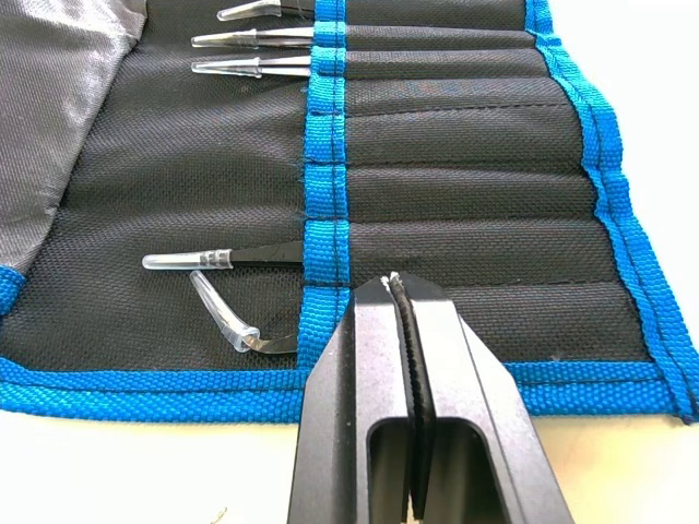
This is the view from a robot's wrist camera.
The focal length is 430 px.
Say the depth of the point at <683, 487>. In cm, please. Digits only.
8.1

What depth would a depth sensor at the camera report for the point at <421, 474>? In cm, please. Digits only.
6.1

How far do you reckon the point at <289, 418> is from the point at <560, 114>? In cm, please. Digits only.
11.0

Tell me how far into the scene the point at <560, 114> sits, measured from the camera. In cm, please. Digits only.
12.2

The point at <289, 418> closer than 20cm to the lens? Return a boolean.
true

